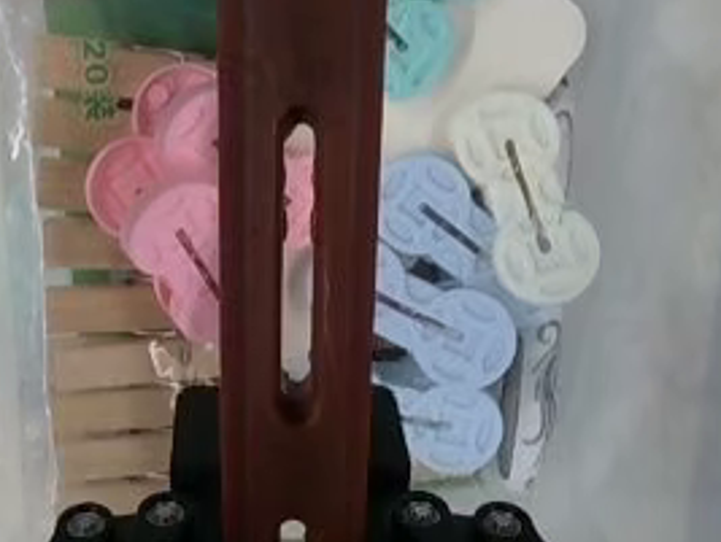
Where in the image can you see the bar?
(284, 66)

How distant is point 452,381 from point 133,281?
0.088 metres

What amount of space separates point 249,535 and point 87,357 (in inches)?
5.67

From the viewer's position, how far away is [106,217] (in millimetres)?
264

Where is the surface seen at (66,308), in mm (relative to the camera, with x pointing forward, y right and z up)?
(274, -78, -10)

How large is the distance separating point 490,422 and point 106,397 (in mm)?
103

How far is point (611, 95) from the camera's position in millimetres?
306

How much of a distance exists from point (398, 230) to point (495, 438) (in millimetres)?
63

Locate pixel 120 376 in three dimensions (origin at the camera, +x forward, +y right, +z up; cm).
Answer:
(28.1, -6.5, -2.9)

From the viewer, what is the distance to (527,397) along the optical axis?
299 millimetres

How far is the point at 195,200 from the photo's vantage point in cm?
25.5

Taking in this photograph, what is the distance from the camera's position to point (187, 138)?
257 mm

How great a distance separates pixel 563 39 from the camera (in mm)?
280

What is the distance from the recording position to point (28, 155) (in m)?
0.278

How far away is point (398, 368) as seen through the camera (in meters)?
0.283
